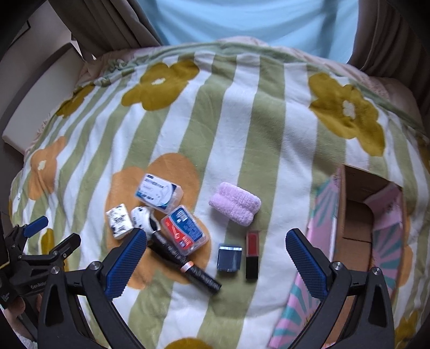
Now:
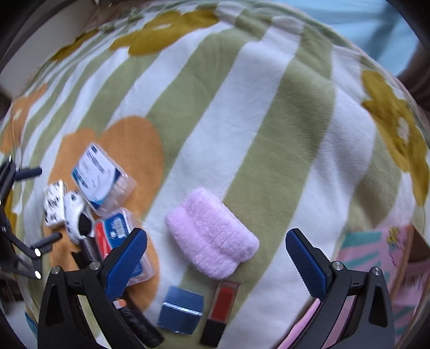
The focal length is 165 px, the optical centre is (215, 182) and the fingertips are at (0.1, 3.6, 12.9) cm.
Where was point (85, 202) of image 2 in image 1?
[150, 210]
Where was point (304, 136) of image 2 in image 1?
[271, 142]
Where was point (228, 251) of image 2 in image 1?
[246, 205]
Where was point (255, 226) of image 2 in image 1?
[256, 195]
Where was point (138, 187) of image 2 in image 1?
[186, 193]
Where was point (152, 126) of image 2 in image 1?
[184, 157]
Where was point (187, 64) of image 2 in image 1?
[192, 113]
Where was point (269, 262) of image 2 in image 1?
[271, 212]
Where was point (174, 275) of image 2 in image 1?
[219, 236]
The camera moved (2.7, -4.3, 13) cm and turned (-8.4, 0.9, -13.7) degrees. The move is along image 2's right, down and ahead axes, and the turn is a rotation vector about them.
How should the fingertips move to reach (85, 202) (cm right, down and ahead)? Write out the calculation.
Match in image 1: (150, 210)
Lens distortion: too large to triangulate
Depth ≈ 15.0 cm
Right of the camera ≈ -15.5 cm
Down from the camera ≈ 2.3 cm
From the fingertips = (right, down, depth) − fingertips = (-15.5, 2.3, 15.0) − (0.1, 3.6, 12.9) = (-15.6, -1.3, 2.1) cm
If I closed now, would that point be between the fingertips? no
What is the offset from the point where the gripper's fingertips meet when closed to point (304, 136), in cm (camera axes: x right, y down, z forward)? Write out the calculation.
Match in image 1: (271, 142)
Lens distortion: too large to triangulate
Depth ≈ 15.2 cm
Right of the camera ≈ 9.4 cm
Down from the camera ≈ -4.9 cm
From the fingertips = (right, down, depth) − fingertips = (9.4, -4.9, 15.2) − (0.1, 3.6, 12.9) = (9.3, -8.5, 2.3) cm
If I closed now, would that point be between the fingertips? no
